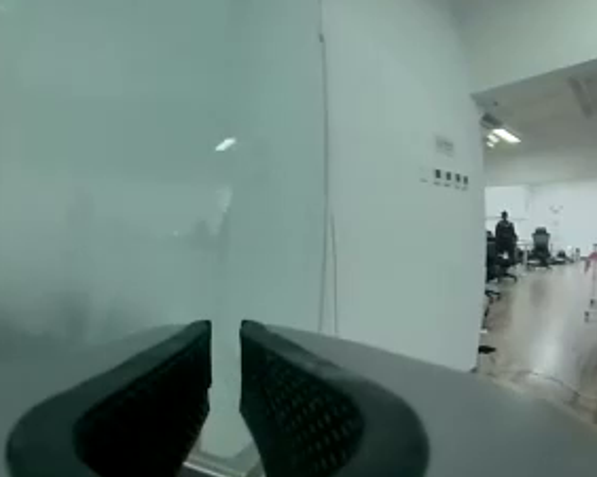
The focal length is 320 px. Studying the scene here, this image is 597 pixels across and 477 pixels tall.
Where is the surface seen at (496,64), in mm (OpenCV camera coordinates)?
(1568, -1207, 2102)

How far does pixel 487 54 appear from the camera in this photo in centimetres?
213.0

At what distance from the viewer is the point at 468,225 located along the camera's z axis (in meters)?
2.258

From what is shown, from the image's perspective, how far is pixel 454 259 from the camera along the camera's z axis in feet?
6.923

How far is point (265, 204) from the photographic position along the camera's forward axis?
1.063m

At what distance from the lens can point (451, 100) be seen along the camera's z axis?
207.4cm

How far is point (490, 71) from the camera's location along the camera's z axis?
2156 mm

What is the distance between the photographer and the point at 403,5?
1.699 meters

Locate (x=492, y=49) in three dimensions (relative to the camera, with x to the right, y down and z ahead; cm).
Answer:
(156.6, -133.4, 209.7)

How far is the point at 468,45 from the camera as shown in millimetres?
2226

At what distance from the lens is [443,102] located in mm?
1987

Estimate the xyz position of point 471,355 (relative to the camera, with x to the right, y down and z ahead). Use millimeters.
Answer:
(1353, 934, 2490)
